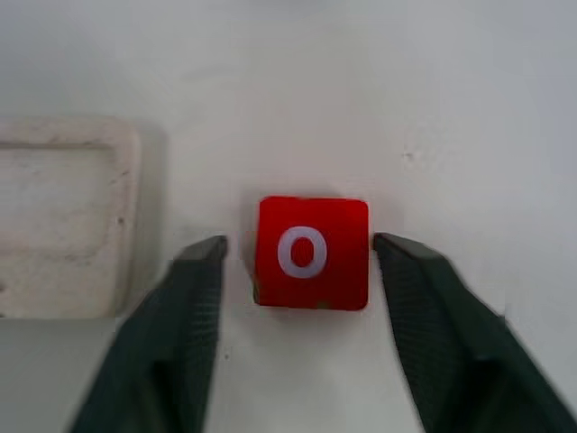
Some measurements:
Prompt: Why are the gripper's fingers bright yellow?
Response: The gripper's fingers aren't bright yellow; they are dark, close to black.

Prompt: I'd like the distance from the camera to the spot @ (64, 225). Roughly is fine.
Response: Looks like 10 centimetres.

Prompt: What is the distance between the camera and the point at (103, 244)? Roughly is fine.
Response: Maybe 10 centimetres.

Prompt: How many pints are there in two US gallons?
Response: There are 16 US pints in two US gallons.

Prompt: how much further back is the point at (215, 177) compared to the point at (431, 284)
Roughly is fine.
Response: The point at (215, 177) is 4 centimetres farther back.

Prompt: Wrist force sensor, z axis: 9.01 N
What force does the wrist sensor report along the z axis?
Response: 9.01 N

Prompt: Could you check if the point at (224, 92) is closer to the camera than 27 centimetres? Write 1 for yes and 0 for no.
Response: 1

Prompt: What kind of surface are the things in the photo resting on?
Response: They are on a smooth, plain whitish surface with a few small marks.

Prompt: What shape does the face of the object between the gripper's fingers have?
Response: It looks like a square with slightly rounded corners.

